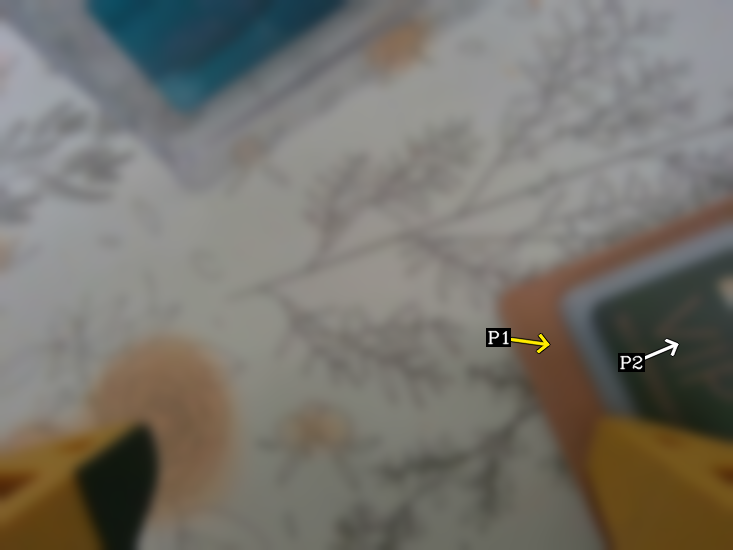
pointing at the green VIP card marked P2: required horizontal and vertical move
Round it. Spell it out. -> right by six centimetres / up by two centimetres
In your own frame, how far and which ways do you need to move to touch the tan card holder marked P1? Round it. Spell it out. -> right by four centimetres / up by one centimetre / forward by two centimetres
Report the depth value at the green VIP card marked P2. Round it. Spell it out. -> nine centimetres
